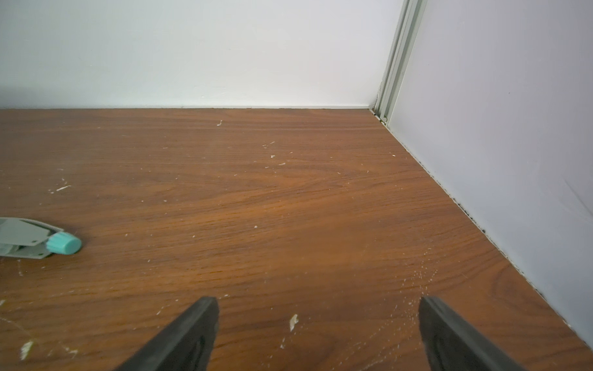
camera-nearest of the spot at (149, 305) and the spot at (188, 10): spot at (149, 305)
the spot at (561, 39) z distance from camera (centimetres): 19.7
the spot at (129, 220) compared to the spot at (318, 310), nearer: spot at (318, 310)
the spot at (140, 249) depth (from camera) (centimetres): 20.6
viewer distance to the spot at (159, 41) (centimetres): 36.8
